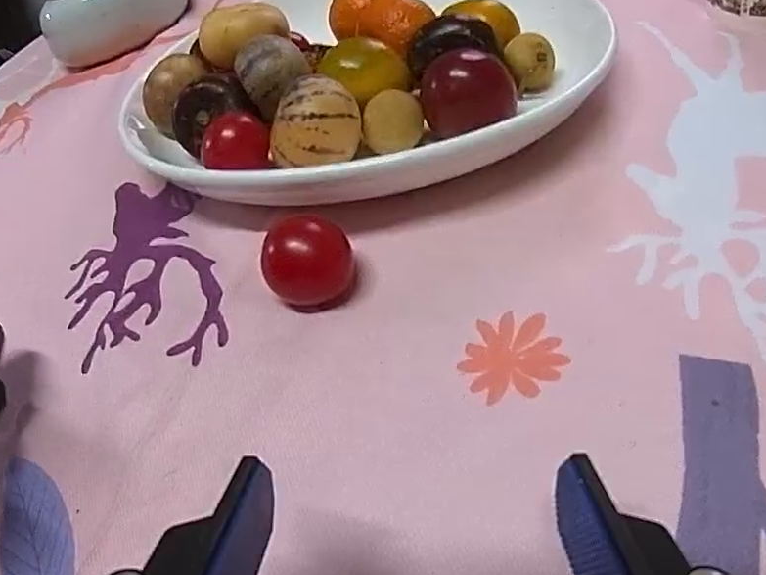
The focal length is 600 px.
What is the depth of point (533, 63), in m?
0.253
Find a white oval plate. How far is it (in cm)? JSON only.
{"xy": [548, 6], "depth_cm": 31.0}
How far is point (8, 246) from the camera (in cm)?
26.8
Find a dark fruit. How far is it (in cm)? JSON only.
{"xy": [450, 32], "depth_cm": 24.1}
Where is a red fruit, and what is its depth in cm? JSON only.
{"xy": [466, 90], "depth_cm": 22.6}
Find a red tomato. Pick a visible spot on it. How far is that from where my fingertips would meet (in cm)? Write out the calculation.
Where the fingertips would meet: at (423, 482), depth ≈ 12.9 cm
Red tomato: at (308, 263), depth ≈ 19.5 cm
Forward = object depth − fingertip depth = 19.5 − 12.9 = 6.6 cm
Right of the fingertips ≈ -3.7 cm
Down from the fingertips ≈ -5.4 cm
Straight-line distance = √(forward² + right² + down²) = √(6.6² + (-3.7)² + (-5.4)²) = 9.3 cm
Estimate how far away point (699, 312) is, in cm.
17.8
